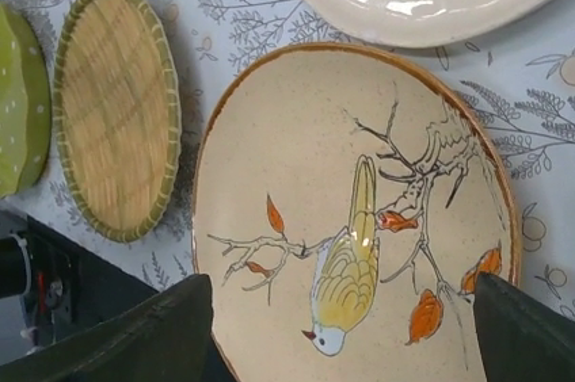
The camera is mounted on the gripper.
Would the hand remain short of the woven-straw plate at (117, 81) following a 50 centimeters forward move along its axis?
nope
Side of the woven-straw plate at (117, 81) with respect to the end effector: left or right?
left
